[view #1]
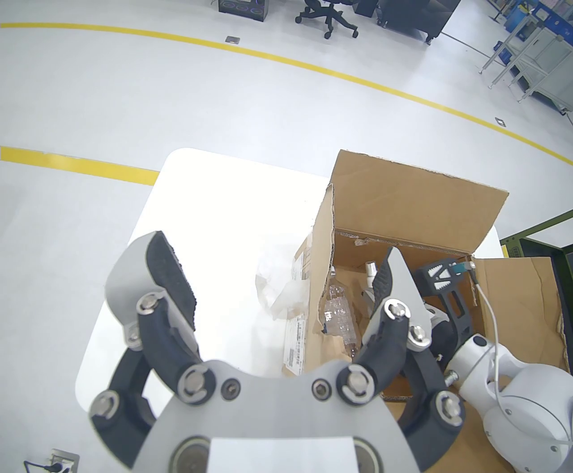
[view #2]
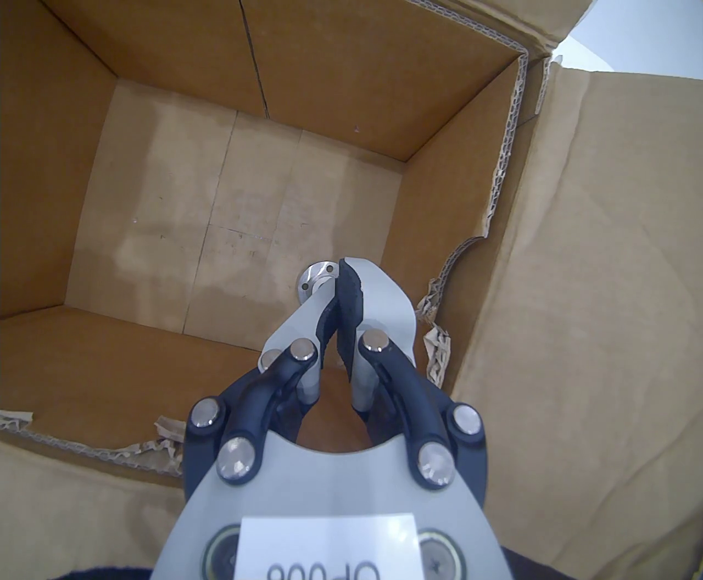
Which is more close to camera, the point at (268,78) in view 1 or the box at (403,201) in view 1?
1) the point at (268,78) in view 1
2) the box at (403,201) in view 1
2) the box at (403,201) in view 1
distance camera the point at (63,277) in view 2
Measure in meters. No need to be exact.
0.2 metres
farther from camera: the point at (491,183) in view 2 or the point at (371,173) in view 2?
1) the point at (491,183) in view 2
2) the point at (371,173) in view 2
2) the point at (371,173) in view 2
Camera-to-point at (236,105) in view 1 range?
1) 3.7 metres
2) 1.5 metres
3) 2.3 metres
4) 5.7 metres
2) 1.5 metres
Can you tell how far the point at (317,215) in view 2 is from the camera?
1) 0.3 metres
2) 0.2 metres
1) 0.3 metres
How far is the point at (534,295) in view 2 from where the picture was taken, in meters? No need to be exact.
0.1 metres
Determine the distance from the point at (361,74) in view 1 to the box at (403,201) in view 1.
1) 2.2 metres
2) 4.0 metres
1) 2.2 metres
